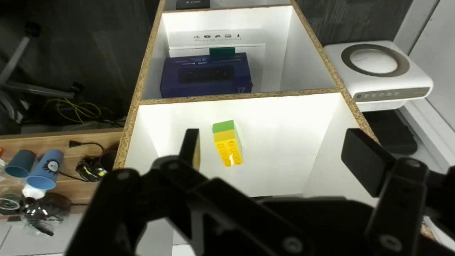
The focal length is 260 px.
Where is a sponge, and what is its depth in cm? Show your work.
Position in the image: (229, 143)
Edge pixels: (222, 122), (231, 165)
Apparent size = √((231 − 222)² + (165 − 122)²) = 44 px
Real size ≈ 6.6 cm
Depth = focal length × real size ÷ apparent size = 260 × 6.6 ÷ 44 = 39.0 cm
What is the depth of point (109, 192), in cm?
9.3
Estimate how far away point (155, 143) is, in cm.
42.4
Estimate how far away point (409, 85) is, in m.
1.35
